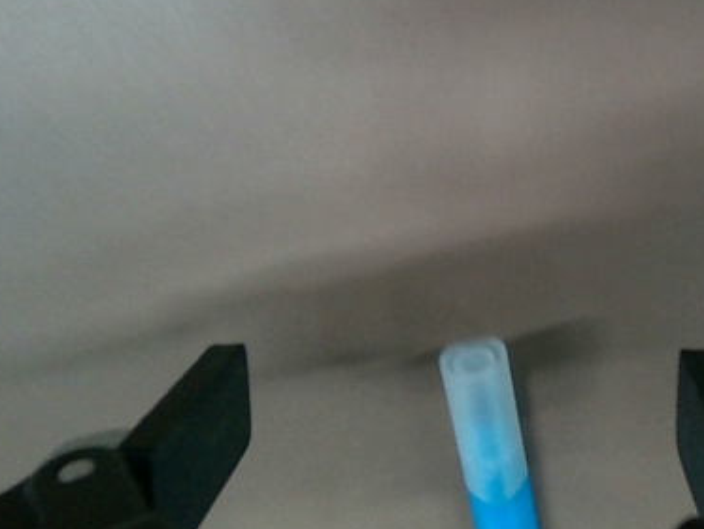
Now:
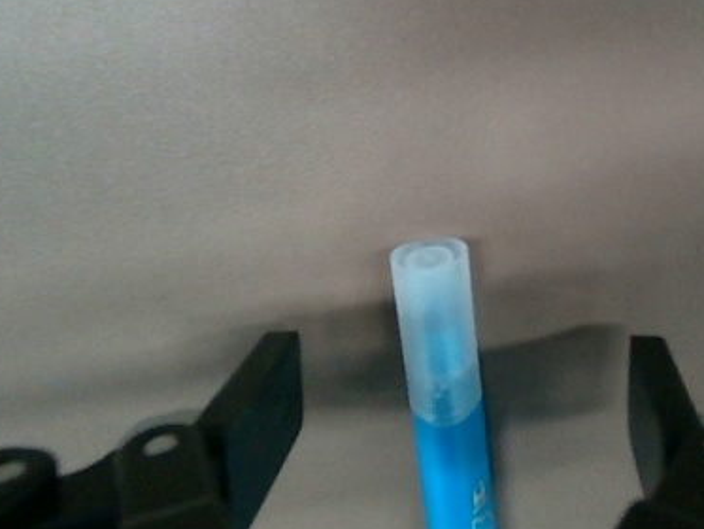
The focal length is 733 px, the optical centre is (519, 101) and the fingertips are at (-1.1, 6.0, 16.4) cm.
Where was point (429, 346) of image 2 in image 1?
[479, 438]
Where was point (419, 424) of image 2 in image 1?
[474, 500]
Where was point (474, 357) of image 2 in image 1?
[518, 438]
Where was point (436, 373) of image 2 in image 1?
[488, 459]
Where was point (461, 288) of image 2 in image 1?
[504, 384]
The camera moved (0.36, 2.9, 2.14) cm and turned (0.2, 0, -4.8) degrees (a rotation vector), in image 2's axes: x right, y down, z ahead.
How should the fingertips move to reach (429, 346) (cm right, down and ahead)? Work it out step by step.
In image 1: (479, 438)
Lens distortion: small
Without the rotation = (479, 438) rotated by (-0.2, 0, 4.8) degrees = (451, 437)
Disparity in y = 437 - 346 = 91 px
Pixels from centre = 437 - 101 = 336 px
Depth = (focal length * move down - pixels from centre * move ahead) / disparity = (733 * 2.9 - 336 * 2.14) / 91 = (2125.7 - 719.04) / 91 = 1406.66 / 91 = 15.5 cm
Right of the camera = (x - centre x) * depth / focal length = (429 - 519) * 15.5 / 733 = -1.9 cm
Down from the camera = (y - centre y) * depth / focal length = (346 - 101) * 15.5 / 733 = 5.2 cm
From the fingertips = (right, down, depth) - fingertips = (-1.9, 5.2, 15.5) - (-1.1, 6.0, 16.4) = (-0.8, -0.8, -0.9) cm
Is that point where the fingertips would close? yes
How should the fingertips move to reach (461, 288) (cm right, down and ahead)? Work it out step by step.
In image 1: (504, 384)
Lens distortion: small
Without the rotation = (504, 384) rotated by (-0.2, 0, 4.8) degrees = (480, 385)
Disparity in y = 385 - 288 = 97 px
Pixels from centre = 385 - 101 = 284 px
Depth = (focal length * move down - pixels from centre * move ahead) / disparity = (733 * 2.9 - 284 * 2.14) / 97 = (2125.7 - 607.76) / 97 = 1517.94 / 97 = 15.6 cm
Right of the camera = (x - centre x) * depth / focal length = (461 - 519) * 15.6 / 733 = -1.2 cm
Down from the camera = (y - centre y) * depth / focal length = (288 - 101) * 15.6 / 733 = 4.0 cm
From the fingertips = (right, down, depth) - fingertips = (-1.2, 4.0, 15.6) - (-1.1, 6.0, 16.4) = (-0.1, -2.0, -0.8) cm
Is that point where the fingertips would close? no
